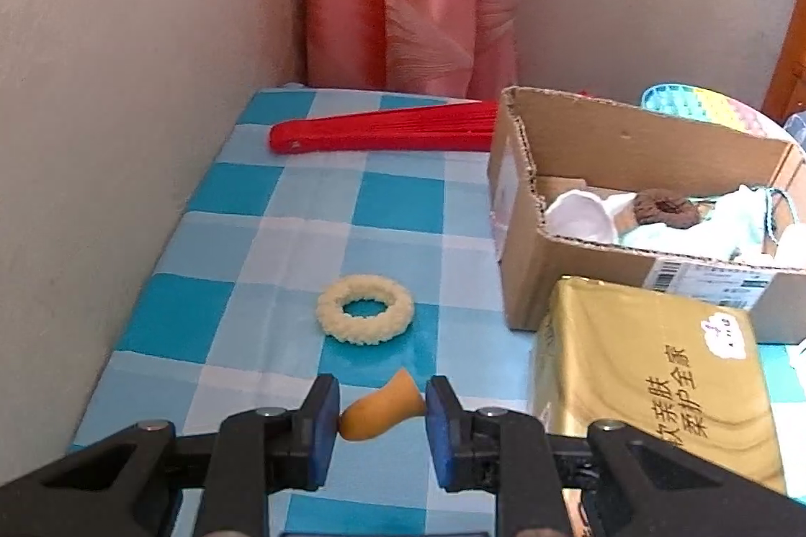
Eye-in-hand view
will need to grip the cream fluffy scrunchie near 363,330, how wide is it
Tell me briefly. Roughly 4.7 cm.
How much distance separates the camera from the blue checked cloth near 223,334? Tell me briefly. Its depth is about 26.3 cm.
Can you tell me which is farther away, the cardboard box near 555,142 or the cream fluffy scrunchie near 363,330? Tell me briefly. It would be the cardboard box.
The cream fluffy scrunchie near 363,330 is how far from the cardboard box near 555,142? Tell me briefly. They're about 18.1 cm apart.
